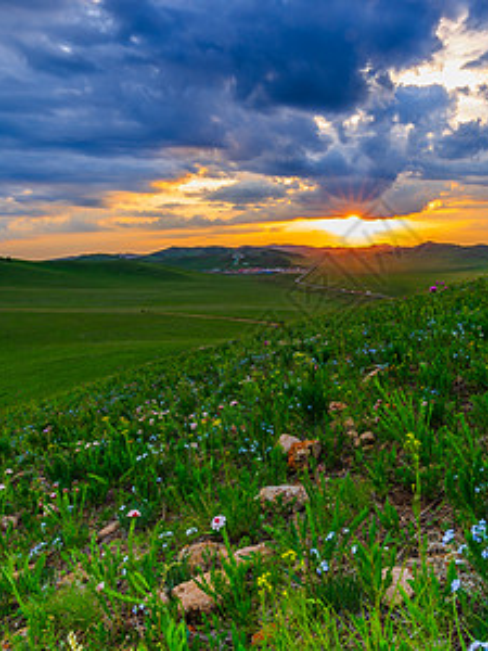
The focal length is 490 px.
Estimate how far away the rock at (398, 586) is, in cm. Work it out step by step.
Endpoints: (398, 565), (398, 605)
Real span ≈ 20.8 cm
Span in the image = 605 - 565 = 40 px
Distance = focal length * real span / span in the image = 490 * 20.8 / 40 = 254.8 cm
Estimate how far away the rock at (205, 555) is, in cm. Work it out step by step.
Endpoints: (182, 562), (222, 542)
Real span ≈ 30.0 cm
Span in the image = sqrt((222 - 182)^2 + (562 - 542)^2) = 45 px
Distance = focal length * real span / span in the image = 490 * 30.0 / 45 = 326.7 cm
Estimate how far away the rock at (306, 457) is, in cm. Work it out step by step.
Endpoints: (286, 452), (321, 452)
Real span ≈ 33.7 cm
Span in the image = 321 - 286 = 35 px
Distance = focal length * real span / span in the image = 490 * 33.7 / 35 = 471.8 cm
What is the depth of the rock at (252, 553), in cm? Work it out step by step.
Endpoints: (232, 556), (270, 548)
Real span ≈ 24.9 cm
Span in the image = sqrt((270 - 232)^2 + (556 - 548)^2) = 39 px
Distance = focal length * real span / span in the image = 490 * 24.9 / 39 = 312.8 cm
